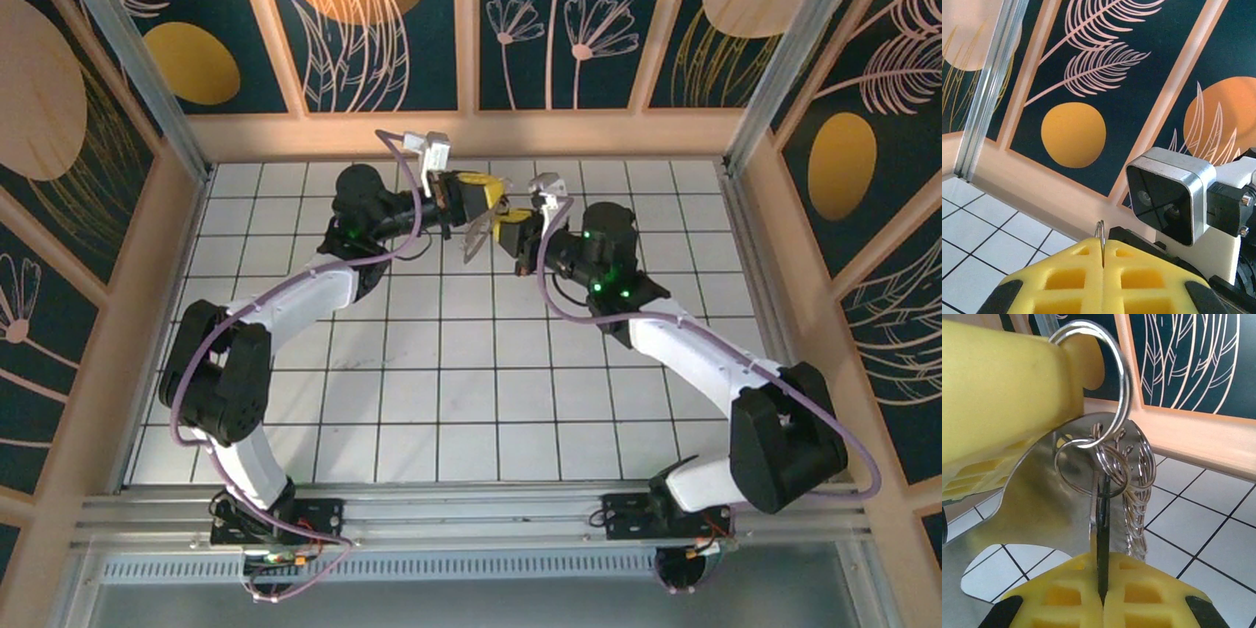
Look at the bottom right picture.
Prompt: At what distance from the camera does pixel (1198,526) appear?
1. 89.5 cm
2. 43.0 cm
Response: 2.

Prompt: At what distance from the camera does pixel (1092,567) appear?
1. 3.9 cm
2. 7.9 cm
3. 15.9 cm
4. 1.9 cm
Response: 2.

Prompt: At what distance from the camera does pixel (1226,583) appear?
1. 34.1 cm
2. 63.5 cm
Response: 1.

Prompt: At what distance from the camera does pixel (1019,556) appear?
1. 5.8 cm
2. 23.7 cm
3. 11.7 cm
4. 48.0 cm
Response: 4.

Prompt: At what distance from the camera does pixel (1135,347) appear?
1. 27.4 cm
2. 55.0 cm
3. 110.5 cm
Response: 2.

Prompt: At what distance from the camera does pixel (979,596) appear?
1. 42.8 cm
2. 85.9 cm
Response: 1.

